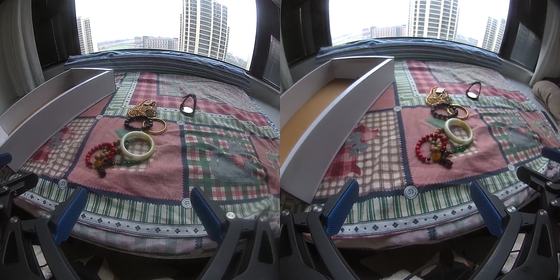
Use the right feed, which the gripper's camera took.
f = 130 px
the watch at (473,92) camera range: 47 centimetres
viewer distance to the spot at (425,82): 49 centimetres
the patchwork cloth at (512,129) depth estimate: 36 centimetres
the spot at (358,219) depth estimate: 17 centimetres
distance the watch at (473,92) to the patchwork cloth at (512,129): 21 centimetres
